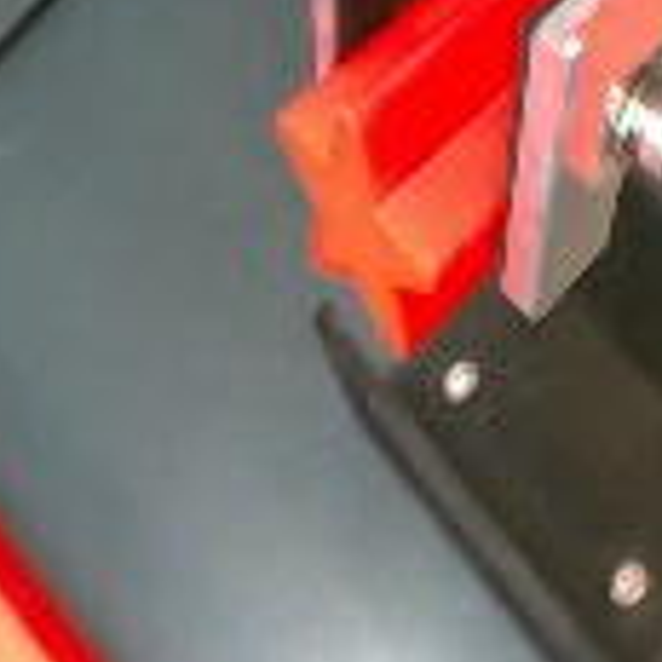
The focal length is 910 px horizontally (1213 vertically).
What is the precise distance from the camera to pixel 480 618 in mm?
297

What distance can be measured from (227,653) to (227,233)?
121mm

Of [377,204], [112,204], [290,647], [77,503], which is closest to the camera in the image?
[377,204]

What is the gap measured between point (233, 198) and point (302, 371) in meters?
0.064

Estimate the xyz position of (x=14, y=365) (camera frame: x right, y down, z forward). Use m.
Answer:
(-0.123, 0.010, 0.362)

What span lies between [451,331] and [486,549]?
3.38 inches

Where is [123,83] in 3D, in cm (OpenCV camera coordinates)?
(-8.7, -7.9, 39.0)

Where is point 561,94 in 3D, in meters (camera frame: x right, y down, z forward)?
(0.028, -0.022, 0.109)

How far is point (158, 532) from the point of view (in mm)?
330

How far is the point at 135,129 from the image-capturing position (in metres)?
0.382

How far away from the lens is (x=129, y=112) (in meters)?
0.385

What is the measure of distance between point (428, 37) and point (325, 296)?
0.694 feet

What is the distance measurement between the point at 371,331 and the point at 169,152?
106 millimetres

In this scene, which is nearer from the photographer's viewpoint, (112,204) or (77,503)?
(77,503)

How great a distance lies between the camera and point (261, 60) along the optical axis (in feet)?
1.242

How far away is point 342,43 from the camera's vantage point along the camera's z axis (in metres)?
0.144

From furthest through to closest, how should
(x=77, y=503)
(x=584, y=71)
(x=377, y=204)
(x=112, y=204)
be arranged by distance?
(x=112, y=204) > (x=77, y=503) > (x=377, y=204) > (x=584, y=71)

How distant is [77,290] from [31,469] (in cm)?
5.6

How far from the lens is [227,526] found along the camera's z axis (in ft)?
1.066

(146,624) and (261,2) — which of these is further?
(261,2)

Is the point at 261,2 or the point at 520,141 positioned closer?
the point at 520,141

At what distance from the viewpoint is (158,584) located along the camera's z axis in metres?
0.324

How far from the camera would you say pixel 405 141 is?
132 mm
